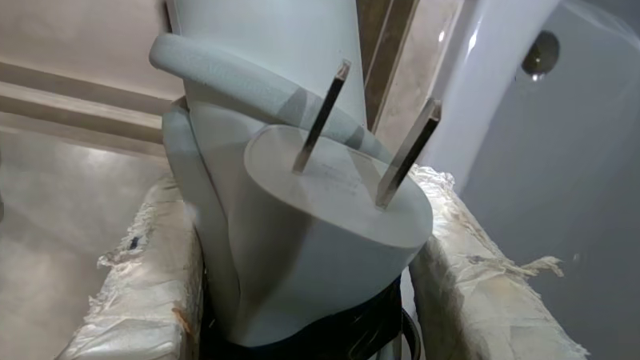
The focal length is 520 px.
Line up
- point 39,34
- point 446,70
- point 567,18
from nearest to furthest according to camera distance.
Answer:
1. point 446,70
2. point 39,34
3. point 567,18

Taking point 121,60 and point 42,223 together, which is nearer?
point 121,60

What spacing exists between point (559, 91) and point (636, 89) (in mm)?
149

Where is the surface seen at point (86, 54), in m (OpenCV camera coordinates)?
(-0.345, -0.187, 0.741)

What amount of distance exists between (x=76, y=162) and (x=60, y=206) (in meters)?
0.103

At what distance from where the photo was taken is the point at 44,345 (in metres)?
1.110

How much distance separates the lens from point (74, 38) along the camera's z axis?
2.394 feet

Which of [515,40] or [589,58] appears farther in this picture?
[589,58]

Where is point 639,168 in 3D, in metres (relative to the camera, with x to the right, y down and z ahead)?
(0.580, -0.019, 1.011)

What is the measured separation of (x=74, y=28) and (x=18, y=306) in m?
0.683

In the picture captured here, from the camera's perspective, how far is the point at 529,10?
50.9cm

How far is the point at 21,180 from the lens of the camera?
3.302 feet

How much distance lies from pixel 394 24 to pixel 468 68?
8.2 cm

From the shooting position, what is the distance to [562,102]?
3.052 ft

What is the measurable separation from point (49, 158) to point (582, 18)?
1006 mm

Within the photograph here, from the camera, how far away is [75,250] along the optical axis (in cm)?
107.8

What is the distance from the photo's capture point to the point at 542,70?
0.914 metres

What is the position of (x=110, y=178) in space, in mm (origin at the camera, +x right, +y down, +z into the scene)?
(-445, -3, 1061)

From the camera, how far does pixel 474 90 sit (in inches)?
20.79

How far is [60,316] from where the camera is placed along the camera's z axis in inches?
43.50

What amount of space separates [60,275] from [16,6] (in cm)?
61.5

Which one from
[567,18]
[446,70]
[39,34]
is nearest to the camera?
[446,70]

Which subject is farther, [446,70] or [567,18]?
[567,18]
